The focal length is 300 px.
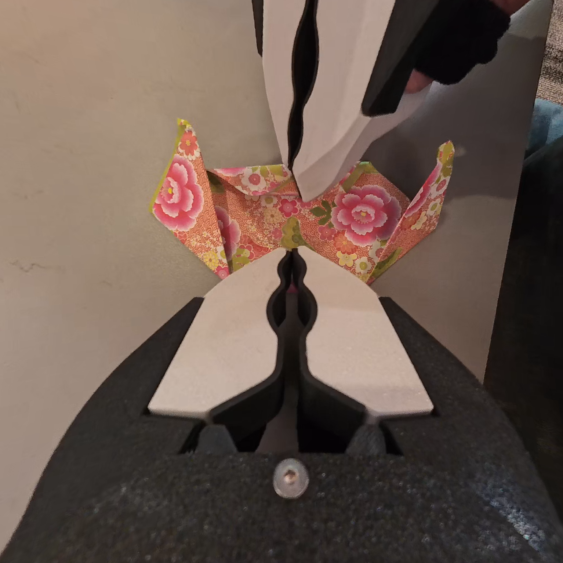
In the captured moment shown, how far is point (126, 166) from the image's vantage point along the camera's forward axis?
153 mm

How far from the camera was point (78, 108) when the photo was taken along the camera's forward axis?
0.513 feet

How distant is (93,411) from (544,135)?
385 mm

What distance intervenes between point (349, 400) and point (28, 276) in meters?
0.16

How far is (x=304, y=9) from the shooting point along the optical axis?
0.302ft

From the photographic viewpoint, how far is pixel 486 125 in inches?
6.16

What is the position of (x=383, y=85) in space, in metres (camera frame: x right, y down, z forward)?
(0.029, -0.055, 0.079)

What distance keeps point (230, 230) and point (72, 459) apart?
0.11 metres

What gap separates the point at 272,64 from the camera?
0.371 feet

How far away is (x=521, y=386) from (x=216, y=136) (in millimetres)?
199

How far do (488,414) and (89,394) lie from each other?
0.15 m

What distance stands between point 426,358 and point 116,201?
0.15 m

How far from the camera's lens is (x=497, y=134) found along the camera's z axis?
0.16 metres

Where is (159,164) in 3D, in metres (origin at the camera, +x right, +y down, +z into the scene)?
(-0.062, -0.060, 0.153)

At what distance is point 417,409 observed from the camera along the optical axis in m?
0.06

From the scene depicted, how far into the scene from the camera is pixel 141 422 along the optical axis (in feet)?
0.21

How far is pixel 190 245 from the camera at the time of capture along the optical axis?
0.14 m

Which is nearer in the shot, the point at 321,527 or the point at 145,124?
the point at 321,527

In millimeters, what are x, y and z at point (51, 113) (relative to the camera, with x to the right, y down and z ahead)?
(-118, -88, 156)

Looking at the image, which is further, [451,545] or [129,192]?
[129,192]
